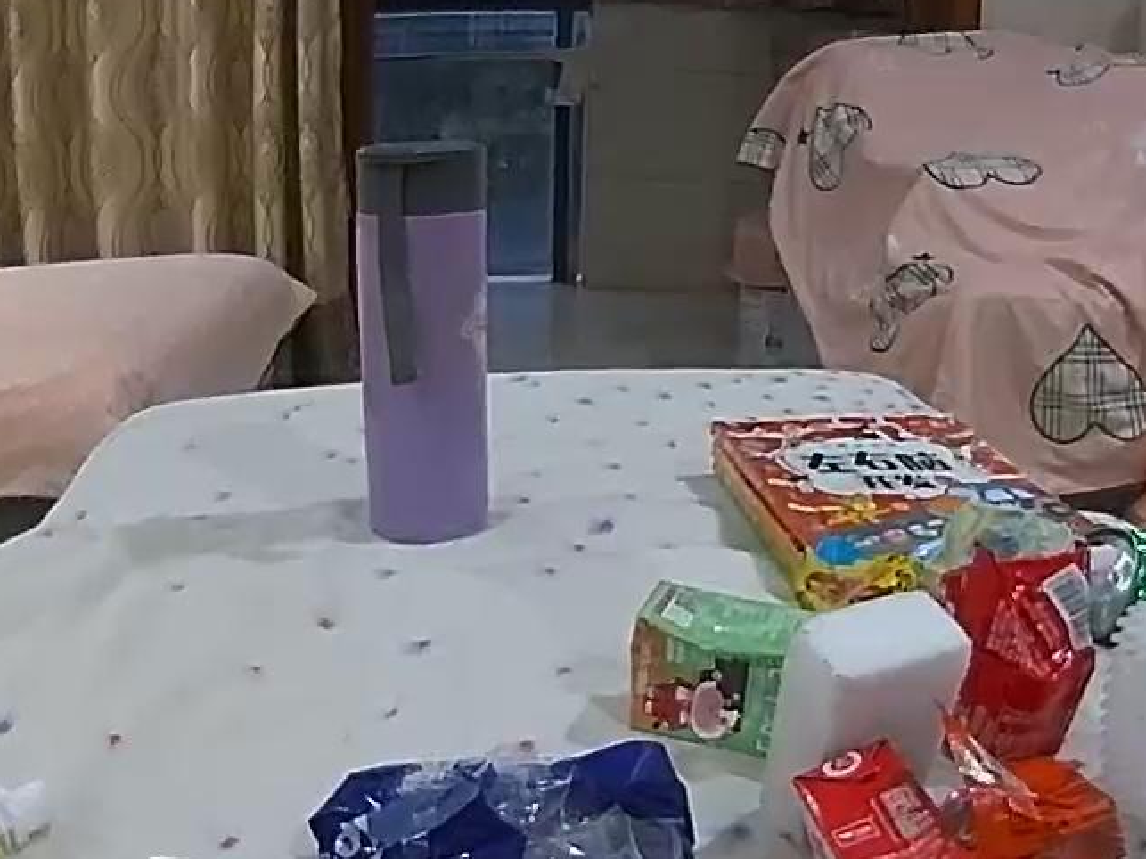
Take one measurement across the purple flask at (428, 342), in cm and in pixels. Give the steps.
True span ≈ 6.3 cm
Edge pixels: (358, 343), (486, 342)
Apparent span = √((486 - 358)² + (343 - 342)²) = 128 px
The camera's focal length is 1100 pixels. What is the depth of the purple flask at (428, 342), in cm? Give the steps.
Depth = focal length · true span / apparent span = 1100 · 6.3 / 128 = 54.1 cm
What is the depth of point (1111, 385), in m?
1.608
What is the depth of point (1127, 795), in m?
0.350
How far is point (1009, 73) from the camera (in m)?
2.080
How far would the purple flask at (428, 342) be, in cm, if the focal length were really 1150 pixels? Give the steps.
Depth = focal length · true span / apparent span = 1150 · 6.3 / 128 = 56.6 cm
